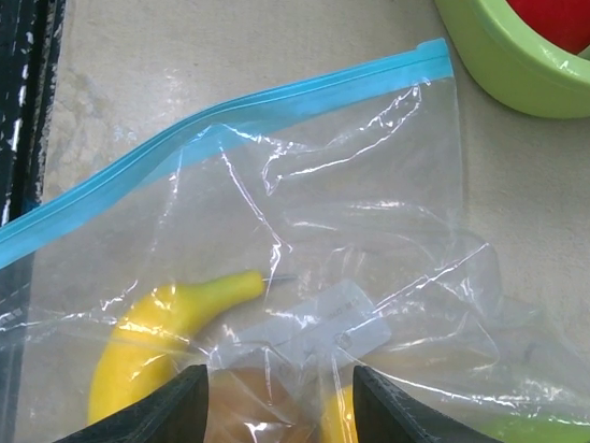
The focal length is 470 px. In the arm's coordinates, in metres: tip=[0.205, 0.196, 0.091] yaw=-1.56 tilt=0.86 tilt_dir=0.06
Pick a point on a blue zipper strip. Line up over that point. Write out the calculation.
Blue zipper strip: at (193, 139)
Spot straight below the gripper: (289, 353)
Error right in the image ~ -0.040 m
Error up in the image ~ 0.094 m
Image right, in the arm's axes = (cos(yaw), sin(yaw)) = (cos(-1.56), sin(-1.56)) = (0.011, -1.000)
Image up, in the arm's axes = (-sin(yaw), cos(yaw)) = (1.000, 0.011)
Move = error right * image right + error up * image up = -0.040 * (0.011, -1.000) + 0.094 * (1.000, 0.011) = (0.094, 0.041) m
Goal = tip + move = (0.205, 0.196) + (0.094, 0.041) = (0.299, 0.237) m
Length of the move = sqrt(0.094**2 + 0.041**2) = 0.103 m
Lined up already (within 0.02 m)? 0.103 >= 0.02, so no
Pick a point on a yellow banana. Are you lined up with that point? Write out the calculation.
Yellow banana: at (162, 320)
Spot straight below the gripper: (289, 353)
Error right in the image ~ -0.059 m
Error up in the image ~ 0.016 m
Image right, in the arm's axes = (cos(yaw), sin(yaw)) = (cos(-1.56), sin(-1.56)) = (0.011, -1.000)
Image up, in the arm's axes = (-sin(yaw), cos(yaw)) = (1.000, 0.011)
Move = error right * image right + error up * image up = -0.059 * (0.011, -1.000) + 0.016 * (1.000, 0.011) = (0.015, 0.059) m
Goal = tip + move = (0.205, 0.196) + (0.015, 0.059) = (0.220, 0.255) m
Length of the move = sqrt(0.015**2 + 0.059**2) = 0.061 m
Lined up (within 0.02 m)? 0.061 >= 0.02, so no
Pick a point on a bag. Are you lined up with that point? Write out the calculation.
Bag: at (289, 197)
Spot straight below the gripper: (289, 353)
Error right in the image ~ 0.000 m
Error up in the image ~ 0.078 m
Image right, in the arm's axes = (cos(yaw), sin(yaw)) = (cos(-1.56), sin(-1.56)) = (0.011, -1.000)
Image up, in the arm's axes = (-sin(yaw), cos(yaw)) = (1.000, 0.011)
Move = error right * image right + error up * image up = 0.000 * (0.011, -1.000) + 0.078 * (1.000, 0.011) = (0.078, 0.001) m
Goal = tip + move = (0.205, 0.196) + (0.078, 0.001) = (0.283, 0.197) m
Length of the move = sqrt(0.078**2 + 0.001**2) = 0.078 m
Lined up (within 0.02 m)? 0.078 >= 0.02, so no
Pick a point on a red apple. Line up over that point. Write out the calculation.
Red apple: at (571, 17)
Spot straight below the gripper: (289, 353)
Error right in the image ~ 0.116 m
Error up in the image ~ 0.135 m
Image right, in the arm's axes = (cos(yaw), sin(yaw)) = (cos(-1.56), sin(-1.56)) = (0.011, -1.000)
Image up, in the arm's axes = (-sin(yaw), cos(yaw)) = (1.000, 0.011)
Move = error right * image right + error up * image up = 0.116 * (0.011, -1.000) + 0.135 * (1.000, 0.011) = (0.136, -0.115) m
Goal = tip + move = (0.205, 0.196) + (0.136, -0.115) = (0.341, 0.081) m
Length of the move = sqrt(0.136**2 + (-0.115)**2) = 0.178 m
Lined up already (within 0.02 m)? 0.178 >= 0.02, so no
